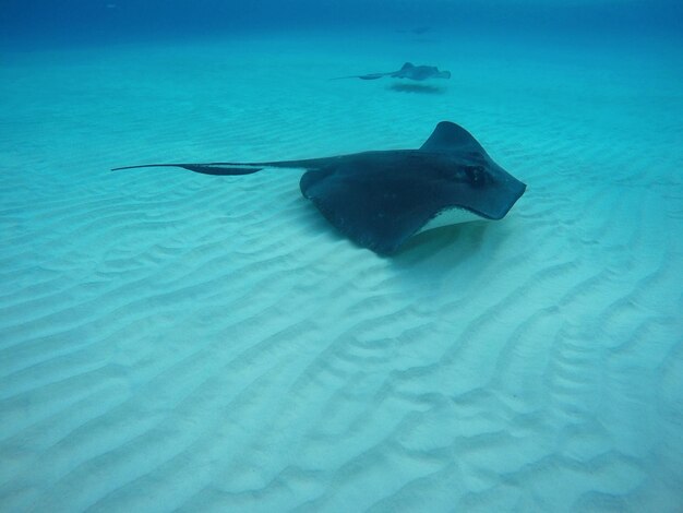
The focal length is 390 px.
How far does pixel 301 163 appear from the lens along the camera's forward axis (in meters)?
4.13

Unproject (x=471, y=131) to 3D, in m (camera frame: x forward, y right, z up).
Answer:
(8.24, 2.75, 2.64)

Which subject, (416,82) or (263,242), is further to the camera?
(416,82)

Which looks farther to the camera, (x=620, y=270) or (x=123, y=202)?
(x=123, y=202)

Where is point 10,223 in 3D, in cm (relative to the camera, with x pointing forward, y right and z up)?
(392, -333, 33)

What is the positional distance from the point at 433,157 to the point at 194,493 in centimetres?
320

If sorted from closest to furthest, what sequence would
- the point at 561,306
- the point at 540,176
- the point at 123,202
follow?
the point at 561,306, the point at 123,202, the point at 540,176

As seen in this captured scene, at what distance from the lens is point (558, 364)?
8.32 ft

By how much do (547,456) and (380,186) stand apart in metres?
2.36

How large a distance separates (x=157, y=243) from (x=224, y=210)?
883 millimetres

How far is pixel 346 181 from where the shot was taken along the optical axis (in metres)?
3.76

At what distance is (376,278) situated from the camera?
3.17m

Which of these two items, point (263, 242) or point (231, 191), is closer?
point (263, 242)

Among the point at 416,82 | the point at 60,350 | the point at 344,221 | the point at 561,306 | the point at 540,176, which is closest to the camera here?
the point at 60,350

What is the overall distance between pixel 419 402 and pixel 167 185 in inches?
162

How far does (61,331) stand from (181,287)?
2.62 feet

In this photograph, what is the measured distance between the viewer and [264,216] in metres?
4.13

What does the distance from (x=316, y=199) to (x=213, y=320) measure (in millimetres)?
1607

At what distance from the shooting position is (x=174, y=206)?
4355 millimetres

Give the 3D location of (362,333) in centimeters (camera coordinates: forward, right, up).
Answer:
(268, 15, -53)

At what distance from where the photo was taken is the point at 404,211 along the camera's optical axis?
128 inches

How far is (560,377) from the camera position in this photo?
2457 millimetres

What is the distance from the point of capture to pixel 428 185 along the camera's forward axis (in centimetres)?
340
